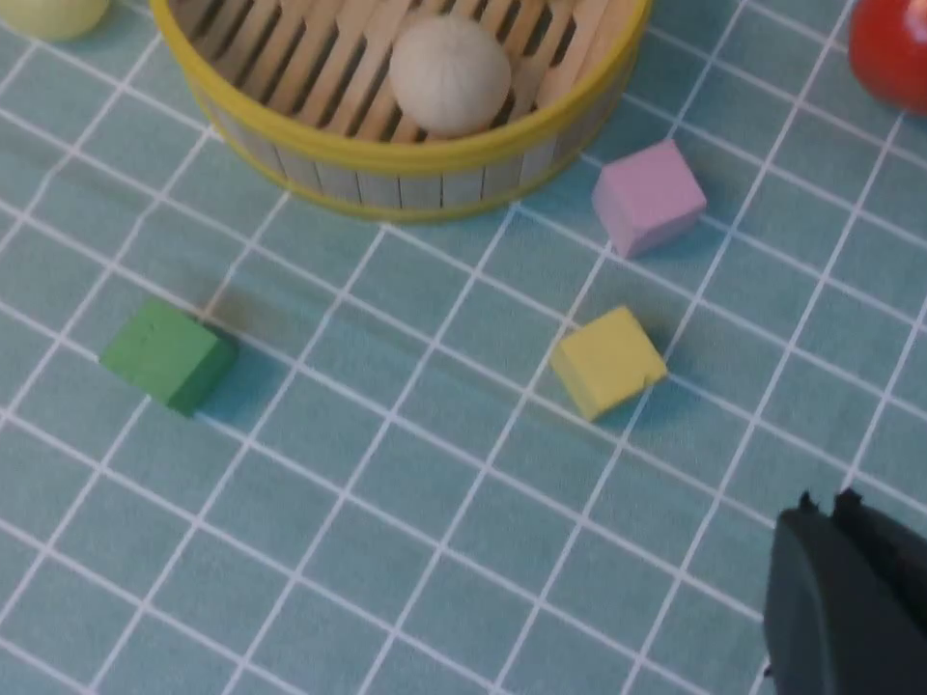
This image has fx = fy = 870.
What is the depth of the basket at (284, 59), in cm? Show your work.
True size ~ 18.1 cm
Edges: (203, 110), (610, 110)
Apparent size = 610 - 203 = 407 px
Depth = focal length * true size / apparent size = 870 * 18.1 / 407 = 38.7 cm
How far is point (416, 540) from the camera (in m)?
0.38
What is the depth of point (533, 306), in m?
0.40
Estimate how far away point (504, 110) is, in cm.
40.4
